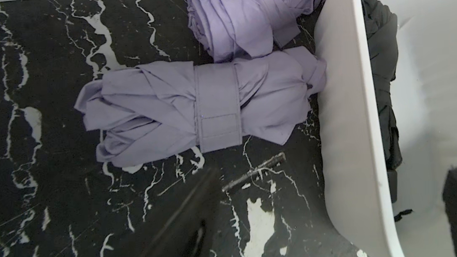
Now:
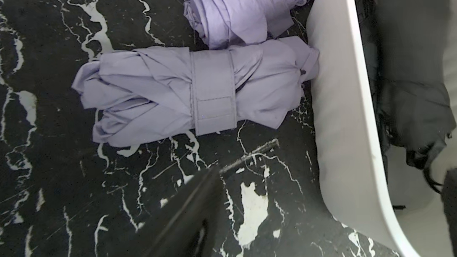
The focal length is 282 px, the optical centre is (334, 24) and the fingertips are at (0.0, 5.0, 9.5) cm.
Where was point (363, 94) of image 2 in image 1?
[369, 108]
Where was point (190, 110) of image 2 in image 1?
[194, 128]
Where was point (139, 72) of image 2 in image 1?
[142, 91]
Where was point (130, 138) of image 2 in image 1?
[134, 158]
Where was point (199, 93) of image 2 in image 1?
[203, 110]
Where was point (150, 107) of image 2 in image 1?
[154, 127]
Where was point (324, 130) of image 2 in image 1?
[330, 143]
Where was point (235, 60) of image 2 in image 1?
[240, 76]
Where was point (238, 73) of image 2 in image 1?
[243, 90]
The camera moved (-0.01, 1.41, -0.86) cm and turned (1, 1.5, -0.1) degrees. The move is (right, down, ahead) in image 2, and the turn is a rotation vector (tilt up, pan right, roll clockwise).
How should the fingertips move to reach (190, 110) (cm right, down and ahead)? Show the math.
In image 1: (194, 128)
Lens distortion: small
Corrected for the turn = (194, 128) rotated by (-1, -1.5, 0.1) degrees = (184, 135)
Parallax in y = 135 - 110 = 25 px
Pixels from centre = 135 - 24 = 111 px
Depth = (focal length · move down - pixels from centre · move ahead) / parallax = (282 · 1.41 - 111 · (-0.86)) / 25 = (397.62 - (-95.46)) / 25 = 493.08 / 25 = 19.7 cm
Right of the camera ≈ -10.0 cm
Down from the camera ≈ 5.7 cm
Offset = (right, down, depth) - fingertips = (-10.0, 5.7, 19.7) - (0.0, 5.0, 9.5) = (-10.0, 0.7, 10.2) cm
If I closed now, would that point be between the fingertips? no
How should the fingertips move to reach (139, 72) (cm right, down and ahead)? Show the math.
In image 1: (142, 91)
Lens distortion: small
Corrected for the turn = (142, 91) rotated by (-1, -1.5, 0.1) degrees = (130, 97)
Parallax in y = 97 - 72 = 25 px
Pixels from centre = 97 - 24 = 73 px
Depth = (focal length · move down - pixels from centre · move ahead) / parallax = (282 · 1.41 - 73 · (-0.86)) / 25 = (397.62 - (-62.78)) / 25 = 460.4 / 25 = 18.4 cm
Right of the camera = (x - centre x) · depth / focal length = (139 - 334) · 18.4 / 282 = -12.7 cm
Down from the camera = (y - centre y) · depth / focal length = (72 - 24) · 18.4 / 282 = 3.1 cm
Offset = (right, down, depth) - fingertips = (-12.7, 3.1, 18.4) - (0.0, 5.0, 9.5) = (-12.7, -1.9, 8.9) cm
If I closed now, would that point be between the fingertips? no
